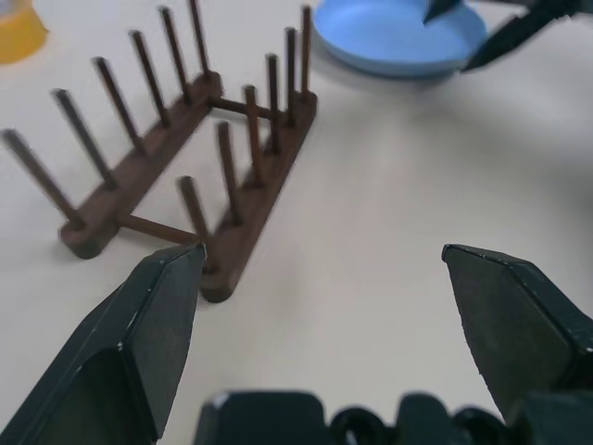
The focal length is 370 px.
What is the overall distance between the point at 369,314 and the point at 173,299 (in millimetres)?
156

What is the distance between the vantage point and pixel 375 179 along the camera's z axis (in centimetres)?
28.0

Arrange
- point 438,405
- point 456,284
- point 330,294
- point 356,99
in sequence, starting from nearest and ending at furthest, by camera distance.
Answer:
point 438,405
point 456,284
point 330,294
point 356,99

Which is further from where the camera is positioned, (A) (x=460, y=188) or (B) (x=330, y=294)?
(A) (x=460, y=188)

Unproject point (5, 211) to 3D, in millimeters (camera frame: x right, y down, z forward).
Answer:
(-210, -10, 259)

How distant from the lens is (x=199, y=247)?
103 mm

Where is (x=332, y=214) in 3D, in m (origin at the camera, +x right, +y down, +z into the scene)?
(0.025, -0.008, 0.259)

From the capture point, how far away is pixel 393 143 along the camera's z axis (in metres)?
0.31

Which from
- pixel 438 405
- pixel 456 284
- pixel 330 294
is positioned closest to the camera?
pixel 438 405

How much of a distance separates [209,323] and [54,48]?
38.4 cm

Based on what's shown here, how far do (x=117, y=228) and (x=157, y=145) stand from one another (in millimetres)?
72

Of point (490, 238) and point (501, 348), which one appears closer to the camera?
point (501, 348)

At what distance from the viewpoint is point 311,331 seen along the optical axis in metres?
0.21

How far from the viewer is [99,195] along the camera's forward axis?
24.3 centimetres

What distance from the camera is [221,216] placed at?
0.26 metres

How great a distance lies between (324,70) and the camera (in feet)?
1.21

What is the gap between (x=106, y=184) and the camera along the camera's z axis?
0.24 metres

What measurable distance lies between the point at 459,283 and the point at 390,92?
29.3 cm

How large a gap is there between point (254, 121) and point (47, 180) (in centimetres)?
11.8

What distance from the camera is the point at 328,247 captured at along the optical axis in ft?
0.79

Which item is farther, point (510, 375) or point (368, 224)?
point (368, 224)

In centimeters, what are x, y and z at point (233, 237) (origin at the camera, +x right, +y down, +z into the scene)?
(-3.9, 0.8, 22.4)
